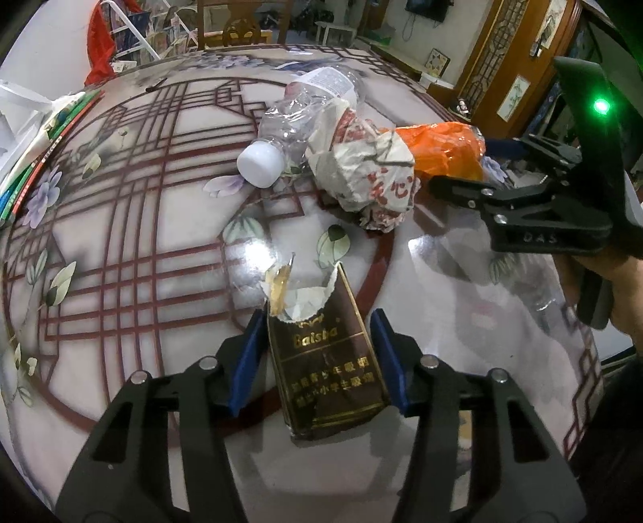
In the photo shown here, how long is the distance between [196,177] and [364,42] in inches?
147.77

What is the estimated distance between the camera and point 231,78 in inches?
11.18

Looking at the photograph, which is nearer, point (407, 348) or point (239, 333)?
point (407, 348)

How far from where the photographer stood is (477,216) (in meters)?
0.206

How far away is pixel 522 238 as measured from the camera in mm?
104

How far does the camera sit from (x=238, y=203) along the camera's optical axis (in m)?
0.164

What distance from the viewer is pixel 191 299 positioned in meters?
0.125

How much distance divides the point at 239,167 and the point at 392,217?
11.0 centimetres

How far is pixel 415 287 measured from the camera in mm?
153

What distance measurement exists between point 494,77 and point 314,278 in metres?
2.588

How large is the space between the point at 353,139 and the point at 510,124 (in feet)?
7.872

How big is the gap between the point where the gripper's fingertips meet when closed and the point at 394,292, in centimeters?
5.2

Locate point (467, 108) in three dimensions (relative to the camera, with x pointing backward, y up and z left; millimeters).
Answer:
(-1792, 1400, -1435)

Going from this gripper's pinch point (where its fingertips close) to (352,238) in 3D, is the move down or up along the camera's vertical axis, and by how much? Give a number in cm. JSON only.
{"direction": "up", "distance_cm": 4.4}

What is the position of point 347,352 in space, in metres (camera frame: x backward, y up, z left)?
(-0.100, -0.043, -0.012)

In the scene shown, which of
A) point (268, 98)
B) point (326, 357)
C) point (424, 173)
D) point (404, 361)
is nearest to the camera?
point (404, 361)

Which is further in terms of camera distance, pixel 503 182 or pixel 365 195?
pixel 503 182

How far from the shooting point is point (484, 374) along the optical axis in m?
0.127

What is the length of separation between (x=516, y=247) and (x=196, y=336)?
0.596 ft

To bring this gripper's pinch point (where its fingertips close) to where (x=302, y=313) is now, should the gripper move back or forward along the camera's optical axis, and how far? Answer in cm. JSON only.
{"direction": "back", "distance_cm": 2.0}

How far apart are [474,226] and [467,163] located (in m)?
0.062

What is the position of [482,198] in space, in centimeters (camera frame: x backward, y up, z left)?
(-12.2, 3.2, -9.7)

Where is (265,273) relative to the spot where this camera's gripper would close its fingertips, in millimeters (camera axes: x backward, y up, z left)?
(-11, 22, 31)

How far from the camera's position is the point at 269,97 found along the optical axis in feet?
0.839

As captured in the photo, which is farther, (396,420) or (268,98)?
(268,98)

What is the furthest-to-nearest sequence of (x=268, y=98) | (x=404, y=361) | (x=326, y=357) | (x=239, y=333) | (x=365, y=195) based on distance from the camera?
(x=268, y=98) → (x=365, y=195) → (x=239, y=333) → (x=326, y=357) → (x=404, y=361)

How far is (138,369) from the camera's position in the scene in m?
0.097
